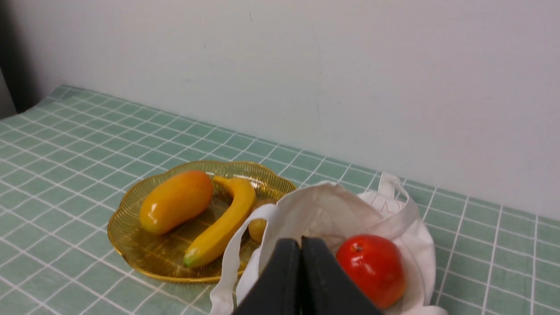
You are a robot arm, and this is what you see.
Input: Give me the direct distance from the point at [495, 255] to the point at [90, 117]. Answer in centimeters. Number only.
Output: 79.6
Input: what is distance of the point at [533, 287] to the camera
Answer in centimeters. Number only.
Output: 48.3
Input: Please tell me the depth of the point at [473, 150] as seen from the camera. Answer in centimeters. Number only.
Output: 60.5
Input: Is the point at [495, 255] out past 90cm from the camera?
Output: no
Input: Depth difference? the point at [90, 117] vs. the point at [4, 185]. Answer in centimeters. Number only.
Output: 21.9
